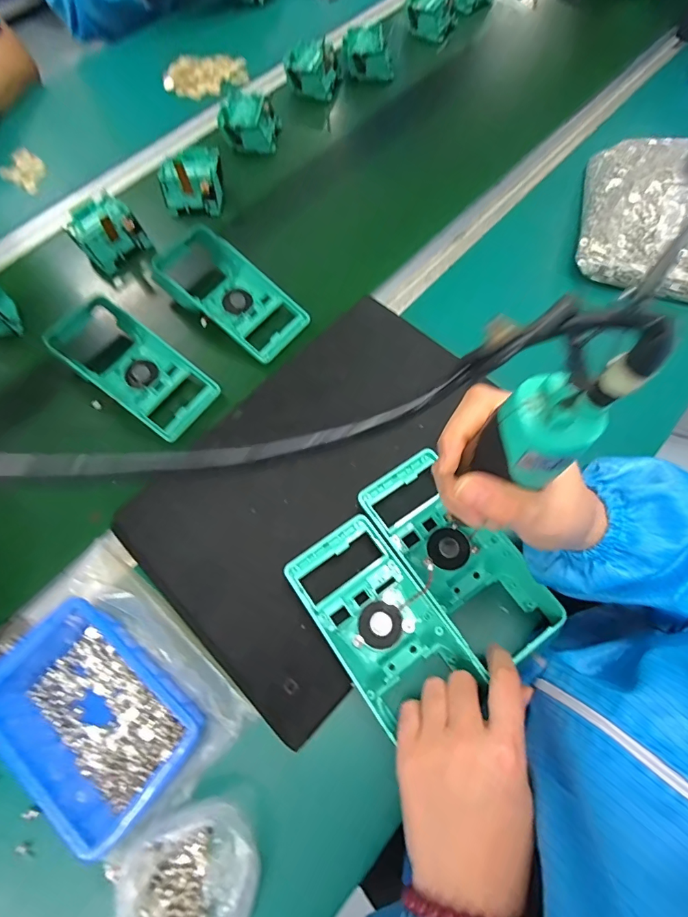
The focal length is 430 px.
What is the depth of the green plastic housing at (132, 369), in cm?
46.5
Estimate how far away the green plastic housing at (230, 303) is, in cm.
50.0
